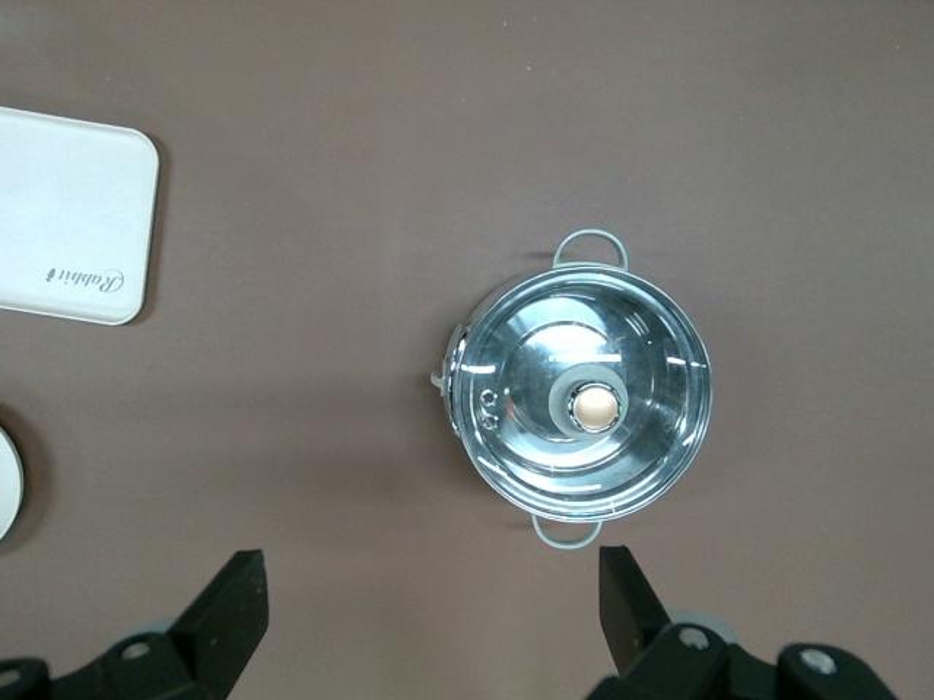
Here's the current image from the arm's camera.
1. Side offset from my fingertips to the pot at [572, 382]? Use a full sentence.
The arm's lateral step to align the jaws with the pot at [572, 382] is 10.2 centimetres right.
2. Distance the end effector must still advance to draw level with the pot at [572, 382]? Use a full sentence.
Along the tool axis, the pot at [572, 382] sits beyond the tool tip by 32.4 centimetres.
